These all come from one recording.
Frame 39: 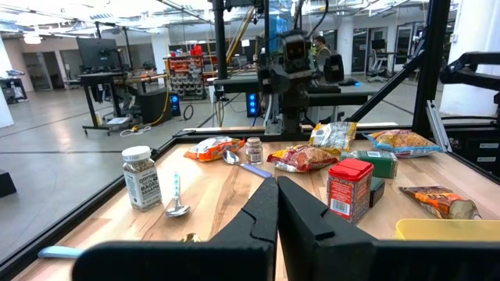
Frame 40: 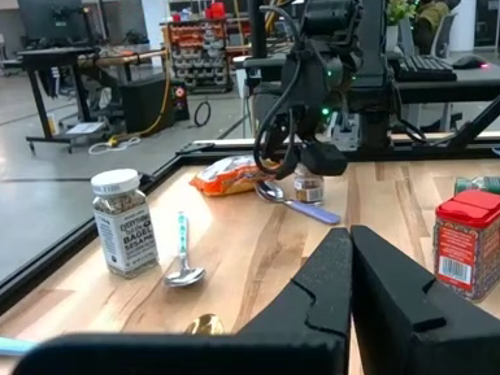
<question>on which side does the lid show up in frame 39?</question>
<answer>left</answer>
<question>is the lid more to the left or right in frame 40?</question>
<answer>left</answer>
